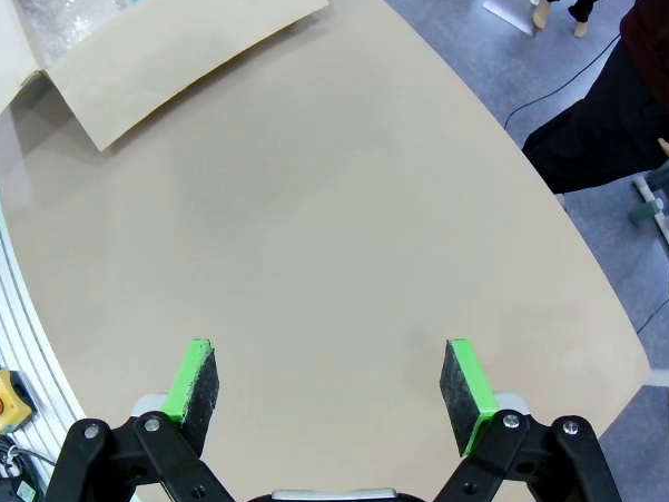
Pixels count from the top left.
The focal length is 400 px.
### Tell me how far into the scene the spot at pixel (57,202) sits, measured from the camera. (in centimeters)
41.3 centimeters

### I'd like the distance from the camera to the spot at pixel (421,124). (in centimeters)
44.7 centimeters

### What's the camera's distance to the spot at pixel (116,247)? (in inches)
16.0 inches

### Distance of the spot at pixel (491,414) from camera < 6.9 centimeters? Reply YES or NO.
NO

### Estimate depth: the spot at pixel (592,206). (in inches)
52.6 inches

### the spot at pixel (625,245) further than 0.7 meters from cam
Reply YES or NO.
YES

